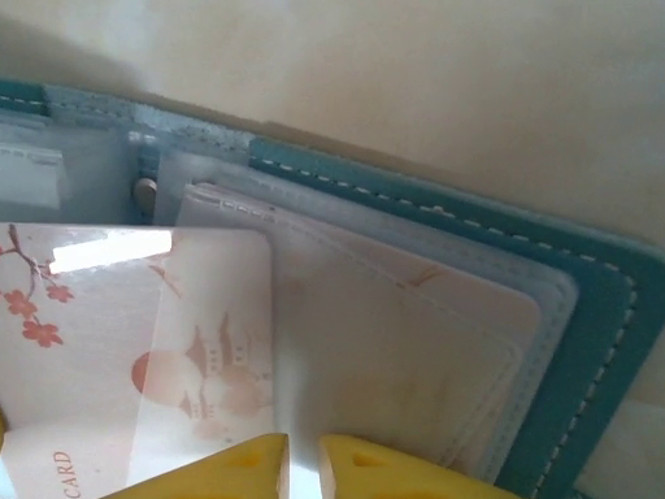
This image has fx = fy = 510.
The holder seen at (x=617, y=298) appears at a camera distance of 6.4 cm.
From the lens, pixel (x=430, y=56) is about 6.3 cm away.
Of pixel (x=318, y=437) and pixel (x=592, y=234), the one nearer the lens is pixel (x=592, y=234).
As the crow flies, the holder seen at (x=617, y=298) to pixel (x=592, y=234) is 0.9 cm.
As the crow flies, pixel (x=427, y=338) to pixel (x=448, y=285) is 0.9 cm.
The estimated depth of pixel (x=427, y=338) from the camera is 7.4 cm.
